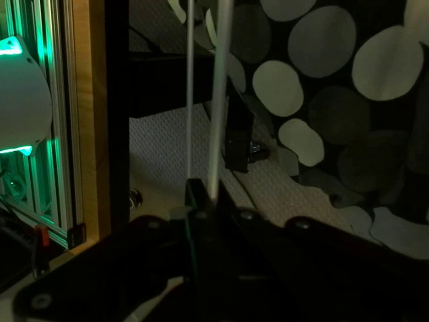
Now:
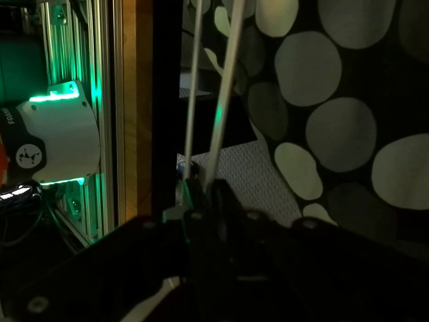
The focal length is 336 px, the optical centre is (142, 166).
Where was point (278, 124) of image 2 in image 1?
[258, 45]
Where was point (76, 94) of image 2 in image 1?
[18, 50]
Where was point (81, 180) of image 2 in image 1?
[28, 150]
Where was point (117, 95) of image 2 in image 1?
[69, 48]
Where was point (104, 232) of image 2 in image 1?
[61, 207]
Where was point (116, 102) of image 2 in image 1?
[68, 57]
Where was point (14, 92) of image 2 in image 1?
out of view
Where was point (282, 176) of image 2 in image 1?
[258, 100]
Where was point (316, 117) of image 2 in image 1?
[297, 30]
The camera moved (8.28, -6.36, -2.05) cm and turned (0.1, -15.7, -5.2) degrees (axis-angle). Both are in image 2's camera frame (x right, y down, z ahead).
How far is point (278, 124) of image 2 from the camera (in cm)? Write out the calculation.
Match in image 1: (258, 45)
Lens distortion: small
Without the rotation = (258, 45) rotated by (-0.1, 15.7, 5.2) degrees = (388, 44)
Parallax in x = 388 - 278 = 110 px
Pixels from centre = 388 - 142 = 246 px
Depth = (focal length * move right - pixels from centre * move ahead) / parallax = (336 * 8.28 - 246 * (-2.05)) / 110 = (2782.08 - (-504.3)) / 110 = 3286.38 / 110 = 29.9 cm
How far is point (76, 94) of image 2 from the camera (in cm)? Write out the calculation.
Match in image 1: (18, 50)
Lens distortion: small
Without the rotation = (18, 50) rotated by (-0.1, 15.7, 5.2) degrees = (125, 51)
Parallax in x = 125 - 76 = 49 px
Pixels from centre = 125 - 142 = -17 px
Depth = (focal length * move right - pixels from centre * move ahead) / parallax = (336 * 8.28 - (-17) * (-2.05)) / 49 = (2782.08 - 34.85) / 49 = 2747.23 / 49 = 56.1 cm
